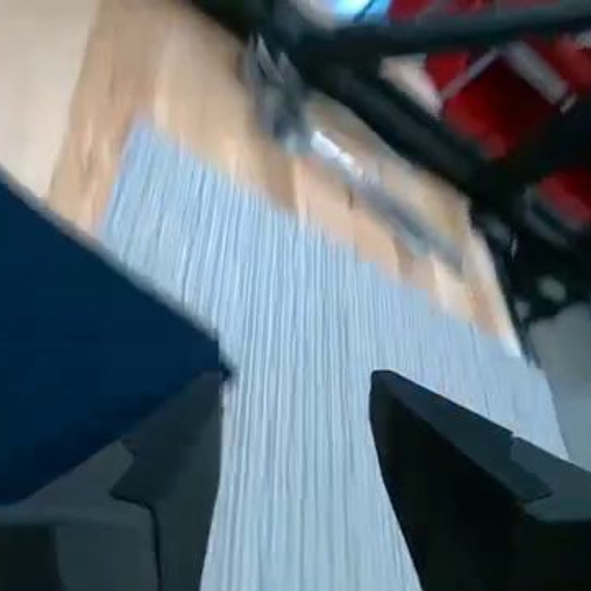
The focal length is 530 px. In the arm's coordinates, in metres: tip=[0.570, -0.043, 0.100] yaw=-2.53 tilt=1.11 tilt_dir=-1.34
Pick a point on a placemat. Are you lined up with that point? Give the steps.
Placemat: at (296, 312)
Where the gripper would land if lowered vertically: (109, 499)
Gap right in the picture ~ 0.080 m
Gap up in the picture ~ 0.103 m
Picture right, in the arm's axes = (cos(yaw), sin(yaw)) = (cos(-2.53), sin(-2.53)) = (-0.819, -0.574)
Picture up, in the arm's axes = (-sin(yaw), cos(yaw)) = (0.574, -0.819)
Move = gap right * picture right + gap up * picture up = 0.080 * (-0.819, -0.574) + 0.103 * (0.574, -0.819) = (-0.006, -0.130) m
New position = tip + move = (0.570, -0.043) + (-0.006, -0.130) = (0.564, -0.173) m
Distance to move = sqrt((-0.006)**2 + (-0.130)**2) = 0.130 m
Lined up (within 0.02 m)? 0.130 >= 0.02, so no
